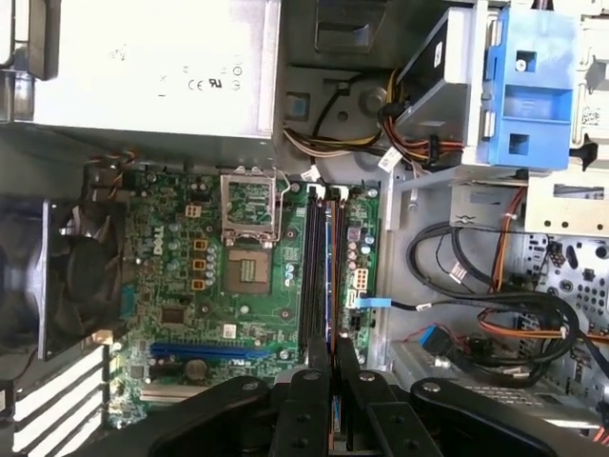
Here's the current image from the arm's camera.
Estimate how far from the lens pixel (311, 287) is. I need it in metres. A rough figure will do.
0.35 metres
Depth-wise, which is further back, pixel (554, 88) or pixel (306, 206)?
Pixel (306, 206)
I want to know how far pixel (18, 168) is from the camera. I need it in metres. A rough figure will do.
0.21 metres
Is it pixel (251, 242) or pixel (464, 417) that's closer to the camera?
Pixel (464, 417)
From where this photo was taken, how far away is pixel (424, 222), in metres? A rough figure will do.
0.37 metres
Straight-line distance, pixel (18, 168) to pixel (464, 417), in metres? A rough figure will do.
0.25 metres
